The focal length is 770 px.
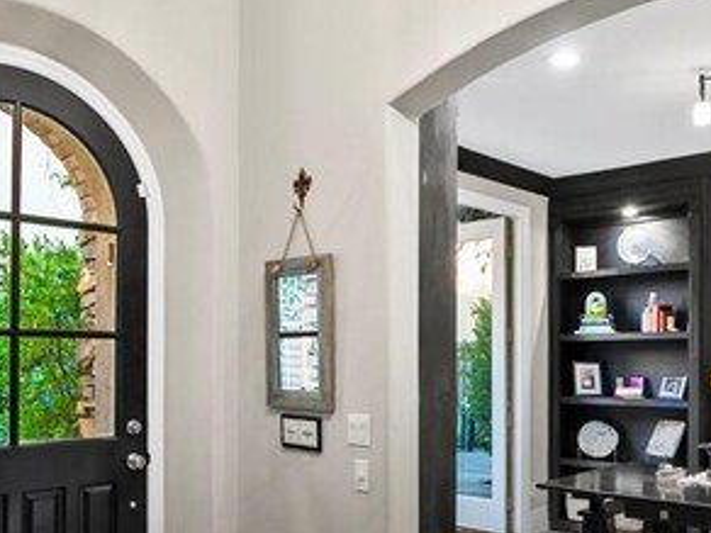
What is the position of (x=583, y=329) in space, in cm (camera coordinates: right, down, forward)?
(183, 51, 605)

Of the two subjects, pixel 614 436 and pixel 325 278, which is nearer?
pixel 325 278

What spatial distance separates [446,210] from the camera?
3.29 meters

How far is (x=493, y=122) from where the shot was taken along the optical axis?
4.86 m

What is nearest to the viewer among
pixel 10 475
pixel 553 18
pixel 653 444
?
pixel 553 18

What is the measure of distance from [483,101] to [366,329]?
2.04m

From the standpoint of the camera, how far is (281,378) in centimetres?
326

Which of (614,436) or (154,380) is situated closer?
(154,380)

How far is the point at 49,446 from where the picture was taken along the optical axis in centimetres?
307

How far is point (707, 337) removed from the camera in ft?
17.9

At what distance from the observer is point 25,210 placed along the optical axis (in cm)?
316

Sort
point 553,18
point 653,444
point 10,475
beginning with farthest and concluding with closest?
point 653,444, point 10,475, point 553,18

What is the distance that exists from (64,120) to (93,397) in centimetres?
112

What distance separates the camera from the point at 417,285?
301 cm

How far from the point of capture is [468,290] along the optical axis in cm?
632

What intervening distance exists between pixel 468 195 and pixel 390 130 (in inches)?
111

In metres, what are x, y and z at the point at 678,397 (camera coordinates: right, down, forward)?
(2.44, 0.99, 5.58)

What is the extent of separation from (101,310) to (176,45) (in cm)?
115

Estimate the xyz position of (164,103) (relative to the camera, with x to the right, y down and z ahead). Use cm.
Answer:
(-78, -66, 340)

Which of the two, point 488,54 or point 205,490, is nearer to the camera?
point 488,54

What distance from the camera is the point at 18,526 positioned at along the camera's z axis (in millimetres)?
2962

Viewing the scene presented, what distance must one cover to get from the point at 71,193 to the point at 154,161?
1.31 feet

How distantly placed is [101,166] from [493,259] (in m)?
3.60
